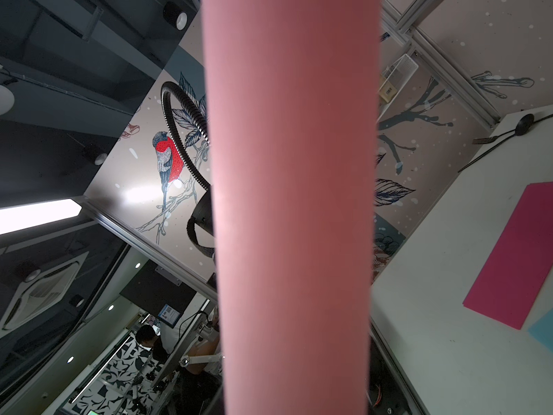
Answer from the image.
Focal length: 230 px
Query: How far away from the viewer does the spot at pixel (537, 40) sit?
A: 288 mm
B: 506 mm
Result: B
Query: Next: the spot at pixel (446, 149) or the magenta sheet at (528, 251), which is closer to the camera?
A: the magenta sheet at (528, 251)
B: the spot at pixel (446, 149)
Result: A
Query: Looking at this photo, would you say the spot at pixel (207, 396) is nearer to the camera than the spot at pixel (61, 86)?
A: Yes
B: No
Result: A
Query: Check: the spot at pixel (390, 350) nearer than 400 mm to camera?
A: Yes
B: No
Result: B
Query: What's the depth of the spot at pixel (381, 129) in this frame?
A: 779 mm
B: 384 mm
Result: A
Query: How far does the camera sit from the spot at pixel (528, 79)?
A: 1179 mm
B: 583 mm
Result: B
